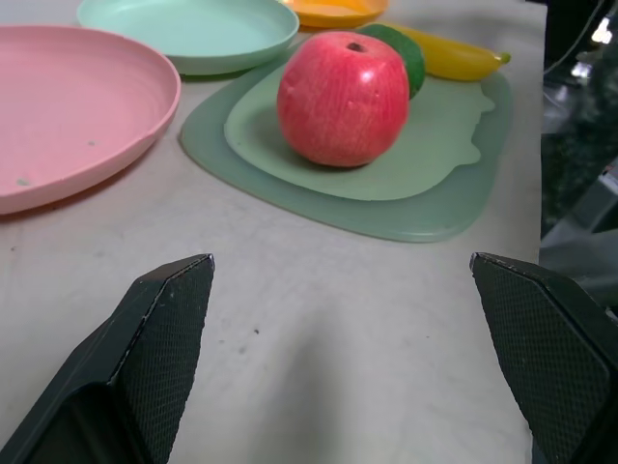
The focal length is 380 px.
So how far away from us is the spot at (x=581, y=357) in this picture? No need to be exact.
61 mm
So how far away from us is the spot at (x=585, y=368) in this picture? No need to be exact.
60 mm
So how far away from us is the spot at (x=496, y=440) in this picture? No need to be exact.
136 mm
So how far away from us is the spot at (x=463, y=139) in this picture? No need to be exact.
277 mm
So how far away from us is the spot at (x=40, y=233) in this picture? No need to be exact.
177 mm
